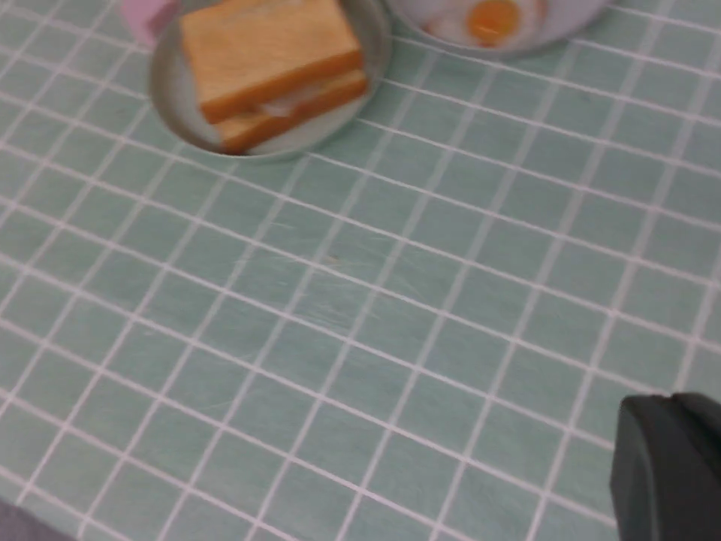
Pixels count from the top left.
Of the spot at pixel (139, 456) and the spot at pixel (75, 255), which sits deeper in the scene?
The spot at pixel (75, 255).

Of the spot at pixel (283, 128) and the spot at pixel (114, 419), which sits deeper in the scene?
The spot at pixel (283, 128).

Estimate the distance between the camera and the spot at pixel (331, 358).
43.2 cm.

